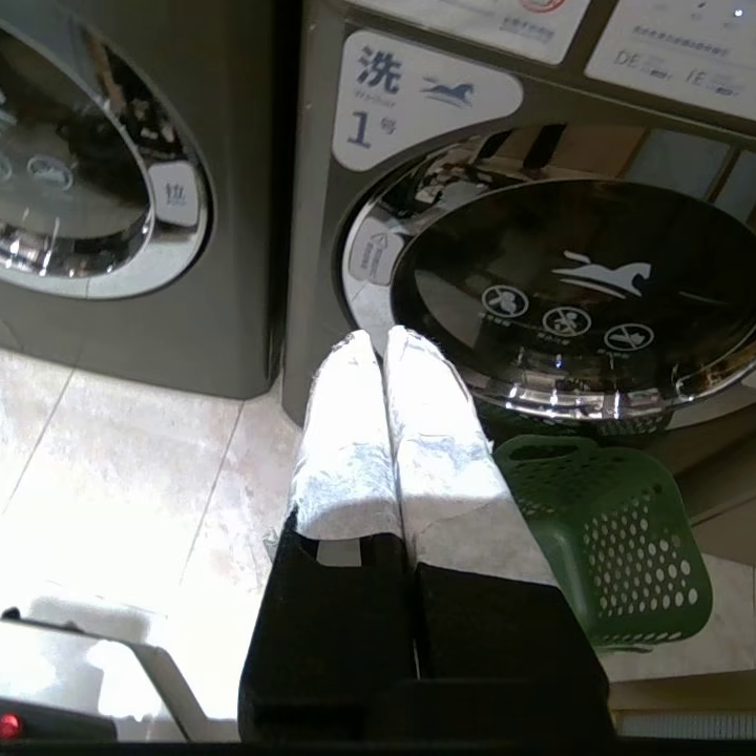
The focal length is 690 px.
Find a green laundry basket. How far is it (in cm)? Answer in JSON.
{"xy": [611, 536], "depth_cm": 112.6}
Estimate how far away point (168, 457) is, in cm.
124.1
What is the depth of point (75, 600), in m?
1.11
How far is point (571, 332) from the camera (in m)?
0.82
